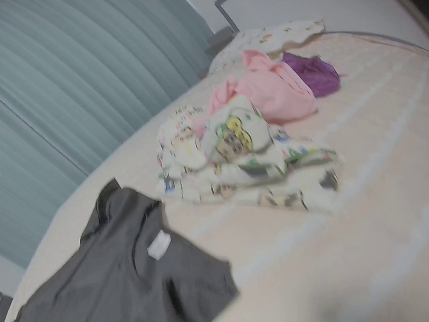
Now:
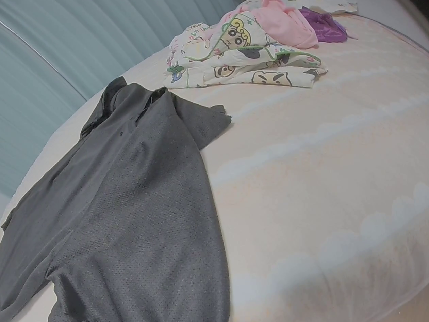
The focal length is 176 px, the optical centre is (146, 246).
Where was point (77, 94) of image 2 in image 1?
[76, 169]
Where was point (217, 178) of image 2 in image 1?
out of view
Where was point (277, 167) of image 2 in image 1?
out of view
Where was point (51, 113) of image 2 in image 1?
[55, 187]
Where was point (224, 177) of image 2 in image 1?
out of view
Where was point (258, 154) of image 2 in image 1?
out of view
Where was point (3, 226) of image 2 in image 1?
out of view
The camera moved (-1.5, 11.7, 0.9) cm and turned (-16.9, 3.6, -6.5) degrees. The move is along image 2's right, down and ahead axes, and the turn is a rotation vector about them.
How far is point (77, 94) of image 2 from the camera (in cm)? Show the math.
Match in image 1: (76, 169)
Lens distortion: too large to triangulate
Estimated depth ≈ 115.6 cm
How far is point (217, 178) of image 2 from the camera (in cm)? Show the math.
Match in image 1: out of view, so can't triangulate
Estimated depth ≈ 11.6 cm
